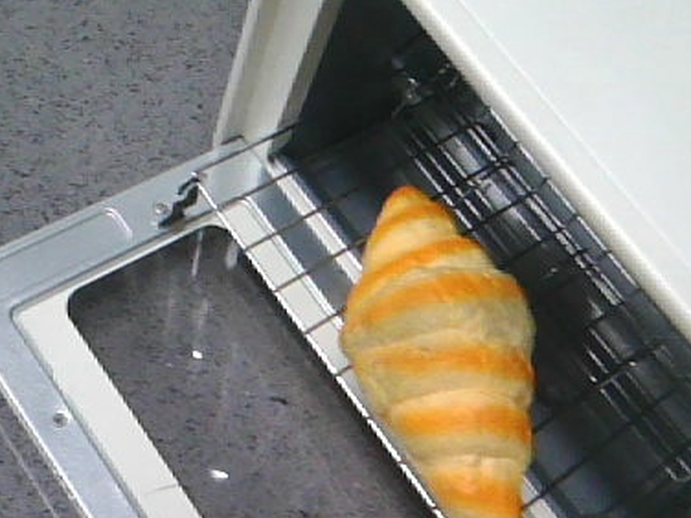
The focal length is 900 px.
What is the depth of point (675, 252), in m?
0.288
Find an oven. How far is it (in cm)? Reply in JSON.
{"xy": [666, 114], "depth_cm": 31.6}
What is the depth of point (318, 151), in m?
0.468
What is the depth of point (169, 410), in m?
0.430
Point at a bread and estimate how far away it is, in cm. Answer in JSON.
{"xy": [436, 335], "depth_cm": 35.1}
